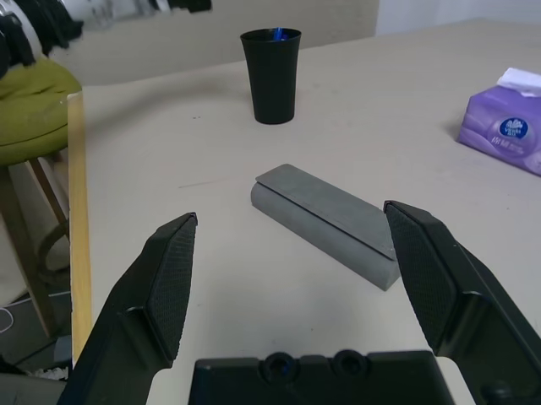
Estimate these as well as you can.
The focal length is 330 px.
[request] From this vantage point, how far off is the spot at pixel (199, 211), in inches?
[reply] About 13.5 inches
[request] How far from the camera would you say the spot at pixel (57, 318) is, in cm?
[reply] About 113.0 centimetres
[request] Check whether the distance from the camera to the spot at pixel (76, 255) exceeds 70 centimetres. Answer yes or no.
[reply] No
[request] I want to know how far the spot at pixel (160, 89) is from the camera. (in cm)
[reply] About 65.6 centimetres
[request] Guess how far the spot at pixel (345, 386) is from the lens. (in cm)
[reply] About 5.8 centimetres
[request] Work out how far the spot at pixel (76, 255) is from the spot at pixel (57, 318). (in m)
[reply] About 1.053 metres
